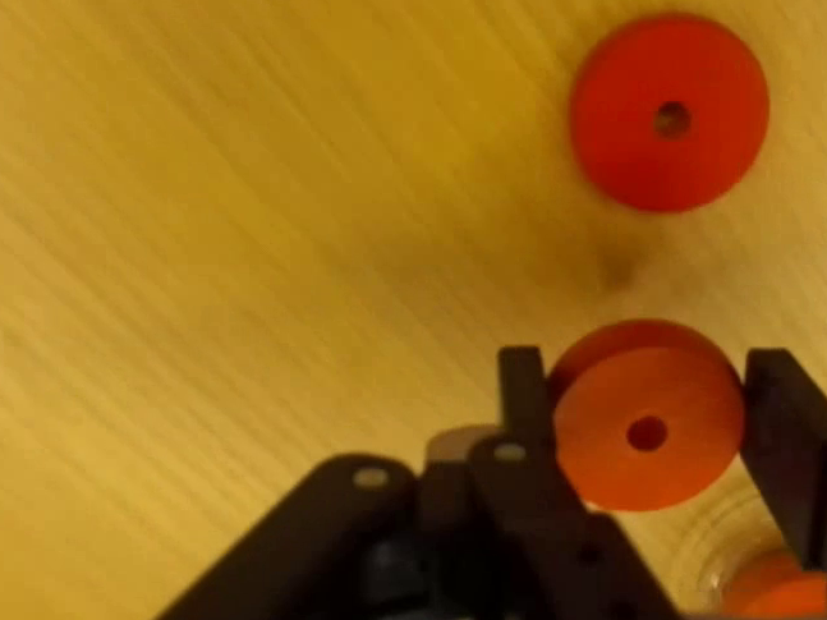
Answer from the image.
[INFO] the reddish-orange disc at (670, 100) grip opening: 0.036 metres
